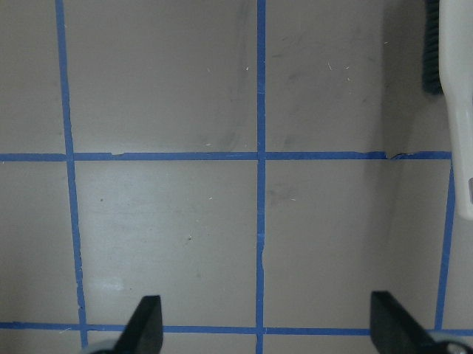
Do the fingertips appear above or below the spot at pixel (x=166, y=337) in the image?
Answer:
above
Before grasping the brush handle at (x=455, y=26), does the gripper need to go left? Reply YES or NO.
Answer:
NO
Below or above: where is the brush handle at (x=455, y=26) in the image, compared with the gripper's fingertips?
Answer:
above
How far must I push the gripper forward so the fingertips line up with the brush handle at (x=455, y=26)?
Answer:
0.208 m
